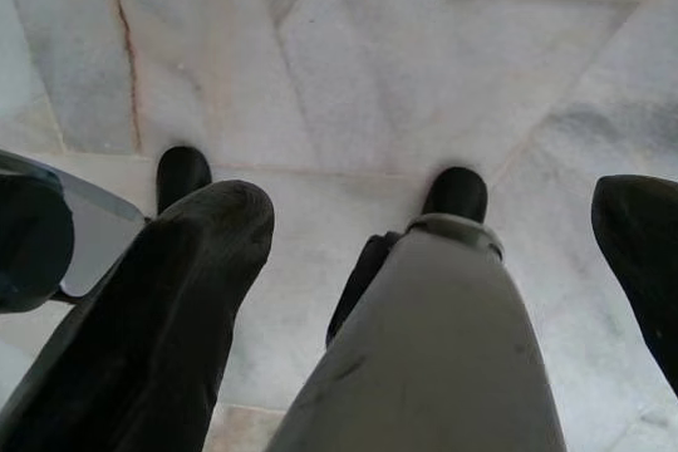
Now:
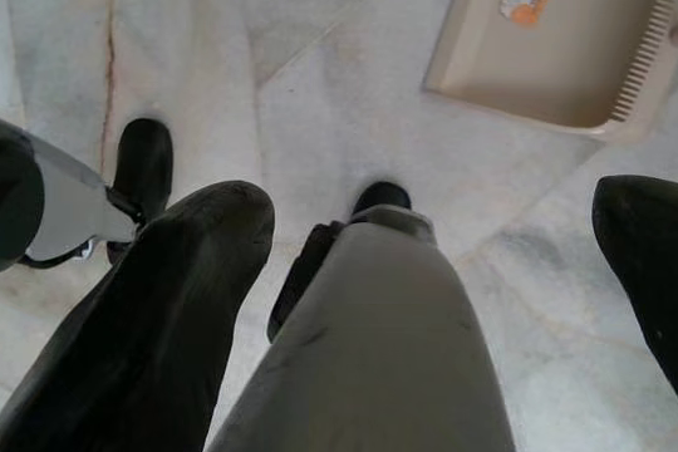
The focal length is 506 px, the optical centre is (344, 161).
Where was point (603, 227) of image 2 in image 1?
on the gripper
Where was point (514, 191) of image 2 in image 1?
[553, 72]
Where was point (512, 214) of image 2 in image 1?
[557, 95]
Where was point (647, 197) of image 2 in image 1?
on the gripper
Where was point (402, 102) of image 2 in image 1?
[424, 8]
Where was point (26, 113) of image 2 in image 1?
[52, 102]
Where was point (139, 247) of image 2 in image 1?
on the gripper
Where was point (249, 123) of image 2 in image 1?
[276, 63]
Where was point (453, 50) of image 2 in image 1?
out of view
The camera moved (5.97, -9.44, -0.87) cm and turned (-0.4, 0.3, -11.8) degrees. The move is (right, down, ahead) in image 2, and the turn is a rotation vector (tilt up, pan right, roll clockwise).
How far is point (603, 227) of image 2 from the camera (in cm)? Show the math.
Same point in image 1: it moves with the camera, so can't triangulate
Estimated depth ≈ 9.6 cm
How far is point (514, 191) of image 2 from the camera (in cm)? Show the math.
Same point in image 1: (553, 72)
Lens distortion: small
With the camera's turn undone = (553, 72) rotated by (0.4, -0.3, 11.8) degrees = (564, 113)
Shift in y = 113 - 191 = -78 px
Pixels from centre = 113 - 161 = -48 px
Depth = (focal length × move down - pixels from centre × move ahead) / shift = (506 × (-9.44) - (-48) × (-0.87)) / (-78) = (-4776.64 - 41.76) / (-78) = -4818.4 / (-78) = 61.8 cm
